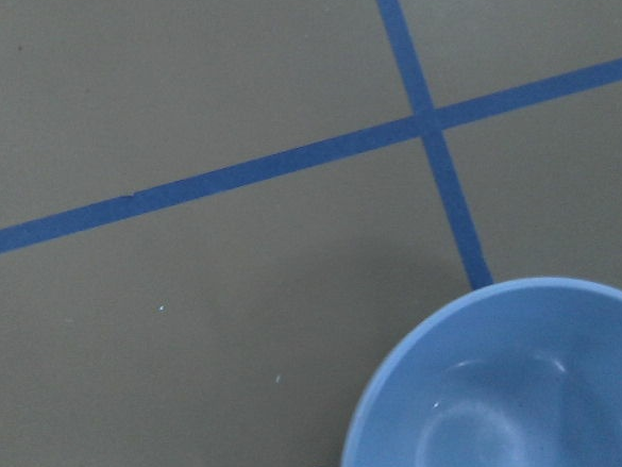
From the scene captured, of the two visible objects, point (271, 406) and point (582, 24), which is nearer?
point (271, 406)

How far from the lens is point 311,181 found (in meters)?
0.218

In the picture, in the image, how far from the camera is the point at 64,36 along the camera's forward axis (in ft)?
0.728

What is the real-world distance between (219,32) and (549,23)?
0.512 ft

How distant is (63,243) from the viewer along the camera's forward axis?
20.9 cm

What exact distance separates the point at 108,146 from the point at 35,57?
0.054 m

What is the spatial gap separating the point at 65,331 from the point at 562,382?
203 millimetres

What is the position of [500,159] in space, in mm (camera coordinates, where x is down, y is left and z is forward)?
(-34, -85, 224)

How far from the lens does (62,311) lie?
20.4 cm

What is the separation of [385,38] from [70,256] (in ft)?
0.561

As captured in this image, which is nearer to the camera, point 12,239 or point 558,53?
point 12,239

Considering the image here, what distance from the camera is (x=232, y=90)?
222 mm

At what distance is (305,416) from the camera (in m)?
0.203

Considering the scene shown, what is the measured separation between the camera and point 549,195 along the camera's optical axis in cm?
22.3

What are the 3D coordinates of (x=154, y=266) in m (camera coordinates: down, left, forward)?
(0.014, 0.066, 0.209)

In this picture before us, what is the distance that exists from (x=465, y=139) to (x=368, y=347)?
0.103 metres

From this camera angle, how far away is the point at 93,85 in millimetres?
219

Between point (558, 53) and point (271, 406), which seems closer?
point (271, 406)

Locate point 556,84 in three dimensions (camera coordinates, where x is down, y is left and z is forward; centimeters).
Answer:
(-7.0, -11.5, 23.2)

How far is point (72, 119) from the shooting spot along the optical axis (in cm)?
21.7
